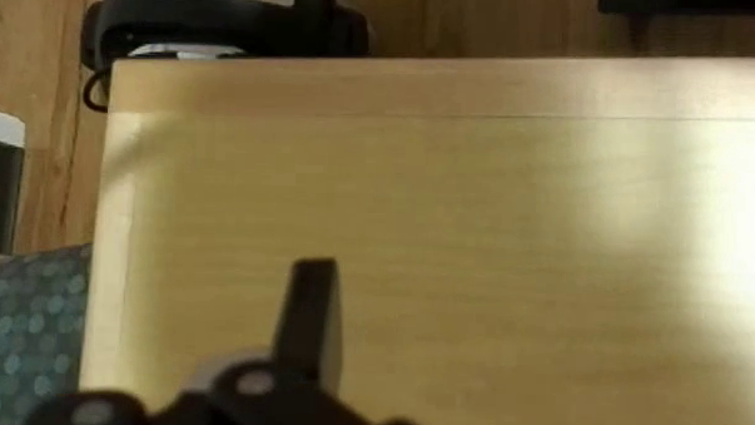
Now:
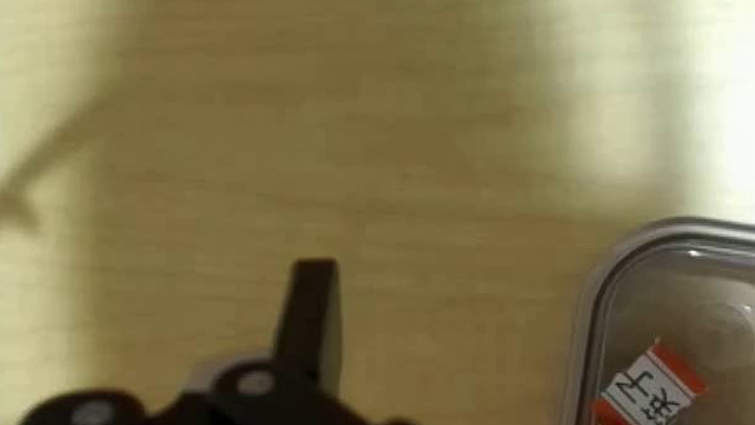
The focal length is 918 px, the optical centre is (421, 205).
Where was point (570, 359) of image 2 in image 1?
out of view
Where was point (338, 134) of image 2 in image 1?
[441, 377]
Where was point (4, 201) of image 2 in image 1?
hidden
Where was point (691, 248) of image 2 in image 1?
out of view
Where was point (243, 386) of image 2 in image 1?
on the gripper
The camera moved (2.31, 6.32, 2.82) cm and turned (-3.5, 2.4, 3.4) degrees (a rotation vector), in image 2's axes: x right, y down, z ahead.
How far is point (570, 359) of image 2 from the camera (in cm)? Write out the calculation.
In image 1: out of view, so can't triangulate
Depth by eye ≈ 27.6 cm
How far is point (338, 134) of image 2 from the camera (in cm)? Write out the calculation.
In image 1: (441, 377)
Lens distortion: small
With the camera's turn undone = (441, 377) rotated by (3.5, -2.4, -3.4) degrees = (411, 319)
Shift in y = 319 - 134 = 185 px
Pixels from centre = 319 - 205 = 114 px
Depth = (focal length · move down - pixels from centre · move ahead) / shift = (918 · 6.32 - 114 · 2.82) / 185 = (5801.76 - 321.48) / 185 = 5480.28 / 185 = 29.6 cm
